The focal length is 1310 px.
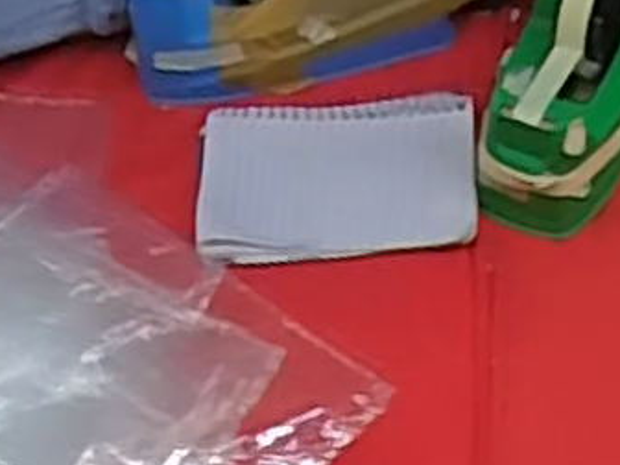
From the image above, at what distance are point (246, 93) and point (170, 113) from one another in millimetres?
40

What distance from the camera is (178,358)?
60.3 centimetres

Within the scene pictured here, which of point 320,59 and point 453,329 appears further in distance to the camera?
point 320,59

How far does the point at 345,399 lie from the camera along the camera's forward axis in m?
0.52

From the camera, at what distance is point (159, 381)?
23.50 inches

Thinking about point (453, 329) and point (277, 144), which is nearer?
point (453, 329)

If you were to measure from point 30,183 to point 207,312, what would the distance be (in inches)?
4.38

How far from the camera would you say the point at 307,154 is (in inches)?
25.86

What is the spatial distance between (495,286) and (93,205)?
0.20 meters

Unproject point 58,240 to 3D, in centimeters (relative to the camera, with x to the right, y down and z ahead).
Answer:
(-12.0, 0.4, 62.9)

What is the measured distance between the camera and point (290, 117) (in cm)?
66.8

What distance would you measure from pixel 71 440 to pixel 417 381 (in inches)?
6.20

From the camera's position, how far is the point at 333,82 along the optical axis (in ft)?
2.22

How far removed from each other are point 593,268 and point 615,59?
0.318 ft

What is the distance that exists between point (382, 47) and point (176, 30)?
10.4 cm

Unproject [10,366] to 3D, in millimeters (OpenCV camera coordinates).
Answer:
(-137, 61, 603)

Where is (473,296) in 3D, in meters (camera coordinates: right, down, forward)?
(0.076, 0.030, 0.605)

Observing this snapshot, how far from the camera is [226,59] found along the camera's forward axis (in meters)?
0.66

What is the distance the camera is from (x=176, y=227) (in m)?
0.64

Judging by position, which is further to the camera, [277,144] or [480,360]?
[277,144]

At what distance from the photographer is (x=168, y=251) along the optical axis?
2.065 ft
